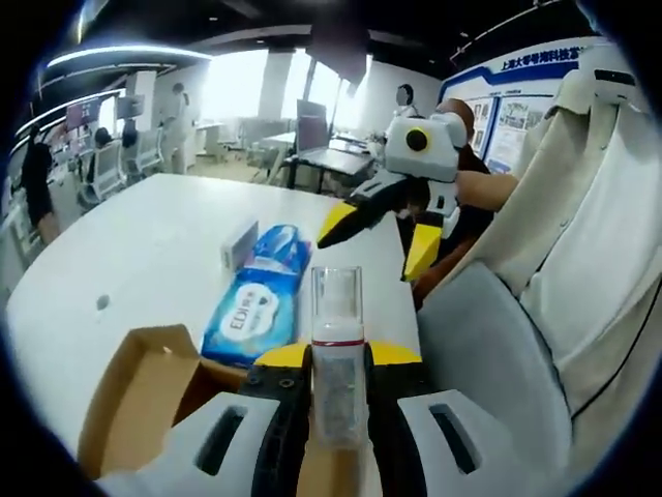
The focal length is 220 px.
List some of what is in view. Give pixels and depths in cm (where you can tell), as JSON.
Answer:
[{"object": "clear plastic bottle", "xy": [338, 351]}, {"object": "small white box", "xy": [239, 240], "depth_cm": 38.2}, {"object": "open brown cardboard box", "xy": [136, 410]}, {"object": "white table", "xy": [124, 238]}, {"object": "grey chair", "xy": [485, 362], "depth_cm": 24.1}]

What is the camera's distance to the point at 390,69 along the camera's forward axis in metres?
3.317

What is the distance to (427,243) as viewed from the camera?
142mm

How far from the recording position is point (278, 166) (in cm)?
222.3

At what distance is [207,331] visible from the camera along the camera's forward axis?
23.5 cm

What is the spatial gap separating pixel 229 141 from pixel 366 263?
186.04 inches

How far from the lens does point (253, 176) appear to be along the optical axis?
3073 mm

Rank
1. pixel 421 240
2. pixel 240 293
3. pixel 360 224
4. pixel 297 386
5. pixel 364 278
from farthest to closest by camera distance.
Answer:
pixel 364 278, pixel 240 293, pixel 360 224, pixel 421 240, pixel 297 386

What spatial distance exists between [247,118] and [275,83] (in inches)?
39.88

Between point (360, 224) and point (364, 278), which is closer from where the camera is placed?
point (360, 224)

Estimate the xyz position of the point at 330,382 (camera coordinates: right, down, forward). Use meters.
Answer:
(-0.004, 0.071, 0.099)

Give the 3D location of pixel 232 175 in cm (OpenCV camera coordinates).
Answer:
(-173.1, -115.3, 311.8)

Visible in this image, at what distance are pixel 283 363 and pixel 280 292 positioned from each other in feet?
0.823

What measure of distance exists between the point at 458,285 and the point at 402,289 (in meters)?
0.130

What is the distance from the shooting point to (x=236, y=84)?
11.603 ft

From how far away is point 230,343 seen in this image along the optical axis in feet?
0.765

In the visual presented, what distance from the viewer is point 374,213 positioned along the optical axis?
0.687 ft

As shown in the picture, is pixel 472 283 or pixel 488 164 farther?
pixel 488 164
